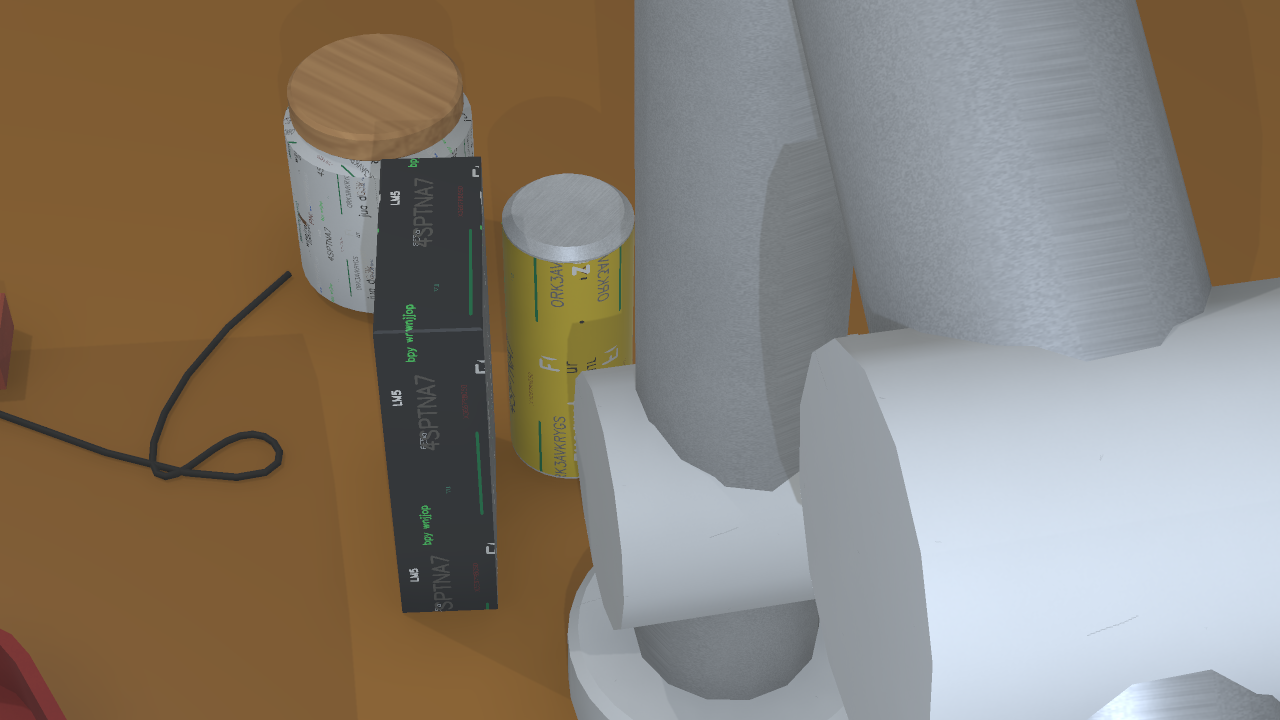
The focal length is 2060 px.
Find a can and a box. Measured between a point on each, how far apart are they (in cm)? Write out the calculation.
Can: pixel (563, 306), depth ≈ 81.9 cm
Box: pixel (437, 381), depth ≈ 74.9 cm
Gap across the image ≈ 5.2 cm
Depth gap = 81.9 − 74.9 = 7.0 cm
Straight-line distance = √(gap across the image² + depth gap²) = √(5.2² + 7.0²) = 8.7 cm
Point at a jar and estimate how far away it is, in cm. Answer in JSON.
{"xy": [348, 140], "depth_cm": 89.4}
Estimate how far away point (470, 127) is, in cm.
93.0
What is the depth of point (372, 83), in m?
0.919
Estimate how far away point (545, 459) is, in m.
0.885
